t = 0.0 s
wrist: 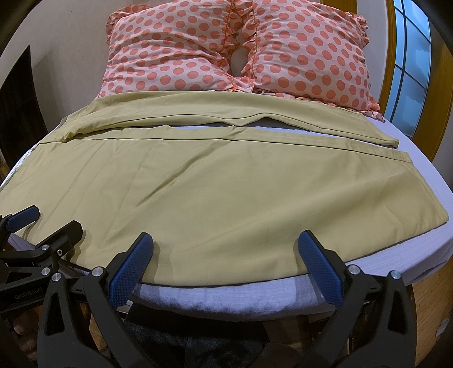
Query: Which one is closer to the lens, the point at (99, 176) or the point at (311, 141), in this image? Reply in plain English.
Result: The point at (99, 176) is nearer the lens.
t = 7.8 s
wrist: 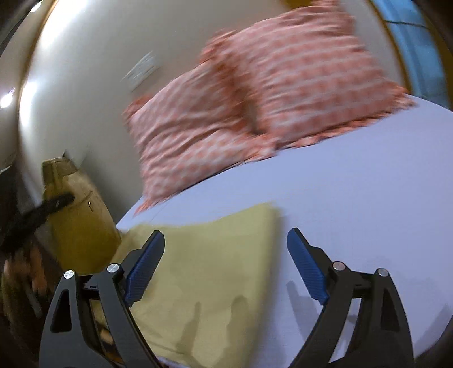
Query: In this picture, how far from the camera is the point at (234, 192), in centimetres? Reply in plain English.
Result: About 34.5 centimetres.
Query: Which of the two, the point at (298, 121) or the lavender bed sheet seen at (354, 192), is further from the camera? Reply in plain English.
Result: Probably the point at (298, 121).
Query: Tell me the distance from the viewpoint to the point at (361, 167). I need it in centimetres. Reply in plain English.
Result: Maybe 19.9 centimetres.
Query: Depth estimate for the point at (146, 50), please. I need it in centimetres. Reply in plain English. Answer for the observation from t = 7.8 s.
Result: Estimated at 48.0 centimetres.
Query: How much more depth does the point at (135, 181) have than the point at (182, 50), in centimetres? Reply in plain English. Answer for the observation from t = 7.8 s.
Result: Just about 36.8 centimetres.
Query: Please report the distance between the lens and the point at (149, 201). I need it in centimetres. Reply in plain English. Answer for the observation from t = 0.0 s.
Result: It's about 13.9 centimetres away.
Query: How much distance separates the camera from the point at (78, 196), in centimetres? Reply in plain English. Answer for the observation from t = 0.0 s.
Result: It's 14.2 centimetres away.
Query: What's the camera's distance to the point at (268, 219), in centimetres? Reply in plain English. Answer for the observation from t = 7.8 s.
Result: Estimated at 19.6 centimetres.
